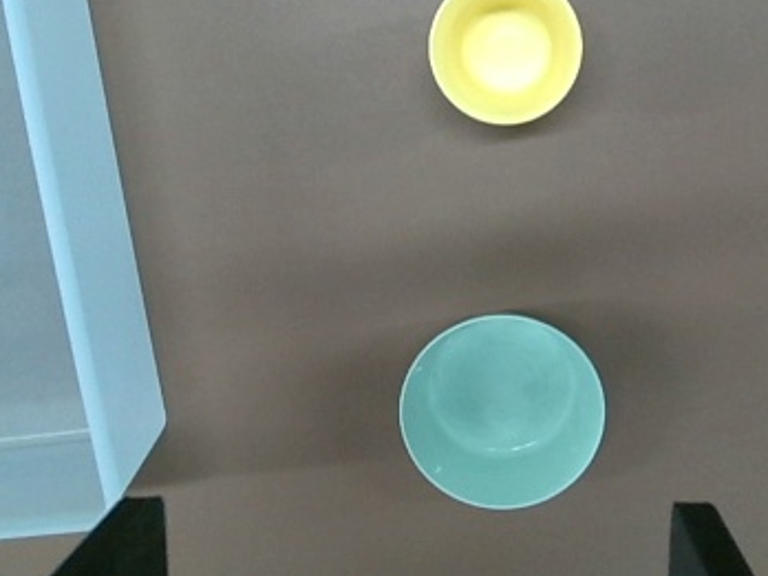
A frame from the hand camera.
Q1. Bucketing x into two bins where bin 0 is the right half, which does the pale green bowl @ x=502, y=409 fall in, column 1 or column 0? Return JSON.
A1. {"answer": "column 0"}

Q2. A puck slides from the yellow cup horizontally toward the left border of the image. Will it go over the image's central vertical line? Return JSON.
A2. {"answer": "yes"}

